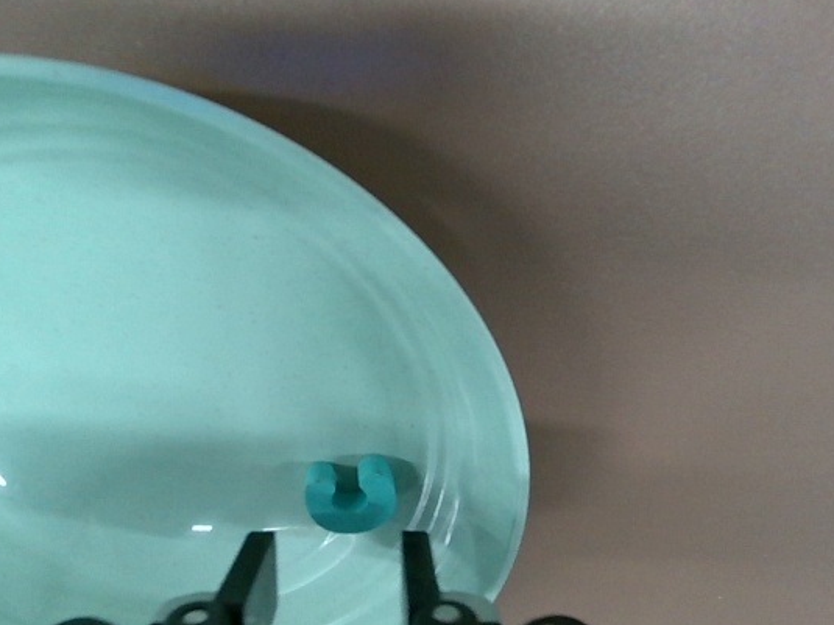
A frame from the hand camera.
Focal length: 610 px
How far are the pincers' tips from the green plate at (60, 268)? A rough figure will do.
Answer: 4 in.
